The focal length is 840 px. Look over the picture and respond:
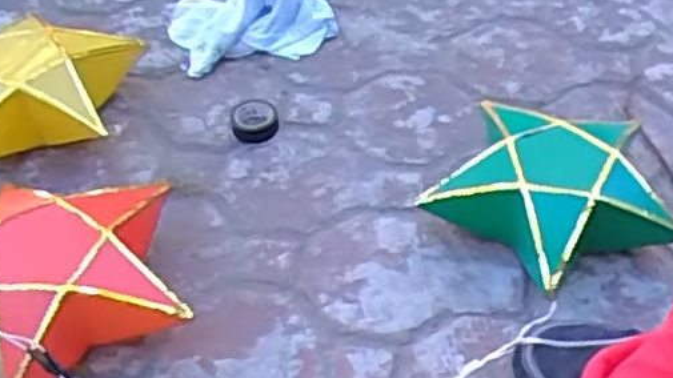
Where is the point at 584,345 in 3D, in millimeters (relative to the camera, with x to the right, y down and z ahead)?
(205, 129, 684)

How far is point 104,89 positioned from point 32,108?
12.7 cm

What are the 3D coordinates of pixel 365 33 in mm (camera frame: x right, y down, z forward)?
(39, -198, 1097)

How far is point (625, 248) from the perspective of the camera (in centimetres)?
80.2

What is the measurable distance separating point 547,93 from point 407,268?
1.021 feet

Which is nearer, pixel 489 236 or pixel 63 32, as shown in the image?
pixel 489 236

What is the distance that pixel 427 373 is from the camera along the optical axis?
2.438 ft

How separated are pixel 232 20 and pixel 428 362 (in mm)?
529

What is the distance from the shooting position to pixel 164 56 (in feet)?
3.501

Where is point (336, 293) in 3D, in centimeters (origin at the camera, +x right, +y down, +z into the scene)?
(0.1, 10.1, 80.7)

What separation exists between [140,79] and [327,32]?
0.238m

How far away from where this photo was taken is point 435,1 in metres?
1.142

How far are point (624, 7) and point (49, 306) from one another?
2.674 feet

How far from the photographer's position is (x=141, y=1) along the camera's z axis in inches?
45.70

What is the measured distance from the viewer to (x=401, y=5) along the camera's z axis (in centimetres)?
113.8

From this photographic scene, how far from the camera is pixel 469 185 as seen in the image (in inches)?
31.69

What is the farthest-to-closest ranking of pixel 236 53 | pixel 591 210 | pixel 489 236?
1. pixel 236 53
2. pixel 489 236
3. pixel 591 210

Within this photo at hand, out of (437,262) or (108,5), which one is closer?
(437,262)

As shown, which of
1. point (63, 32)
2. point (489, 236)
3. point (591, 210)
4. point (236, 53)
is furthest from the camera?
point (236, 53)

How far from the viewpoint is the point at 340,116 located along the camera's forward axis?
99.0cm

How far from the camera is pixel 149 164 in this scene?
0.942 metres

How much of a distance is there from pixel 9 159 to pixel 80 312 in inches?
11.55

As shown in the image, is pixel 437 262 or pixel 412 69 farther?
pixel 412 69
